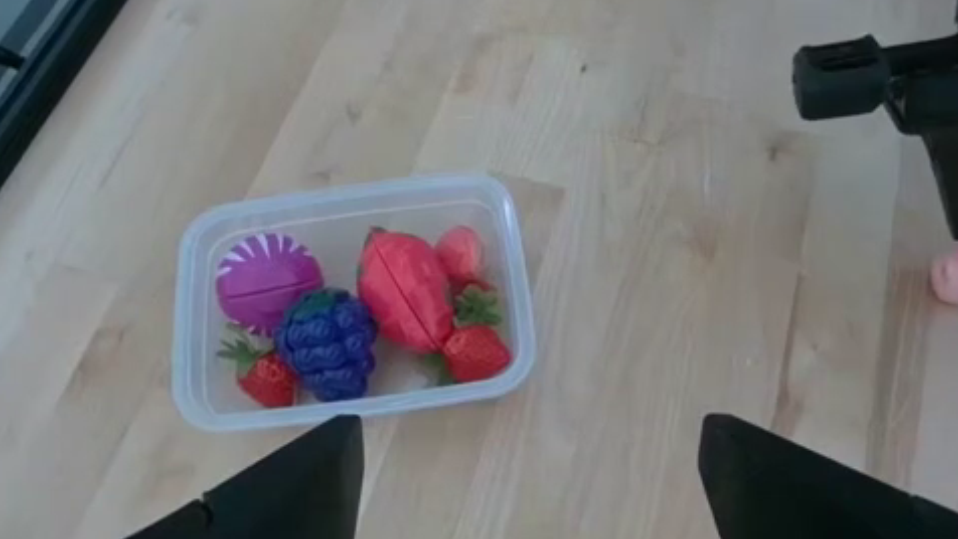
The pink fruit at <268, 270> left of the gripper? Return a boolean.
true
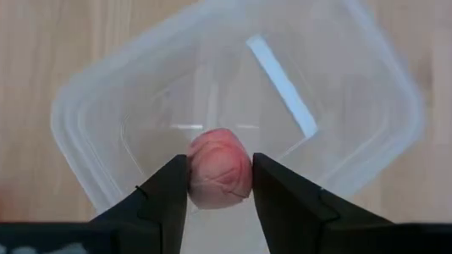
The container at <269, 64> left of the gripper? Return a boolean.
false
